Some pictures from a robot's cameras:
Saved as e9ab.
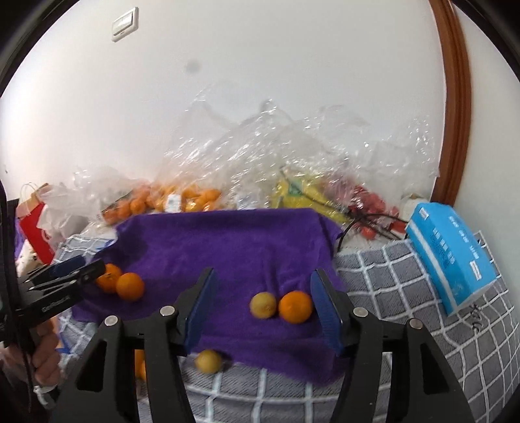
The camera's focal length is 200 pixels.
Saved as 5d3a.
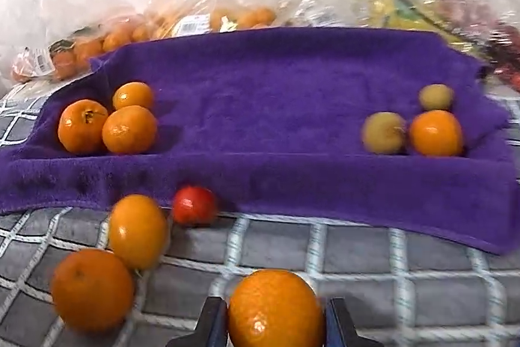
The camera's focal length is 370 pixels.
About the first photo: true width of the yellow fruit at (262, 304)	2.8 centimetres
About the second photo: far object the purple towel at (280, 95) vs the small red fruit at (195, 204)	The purple towel
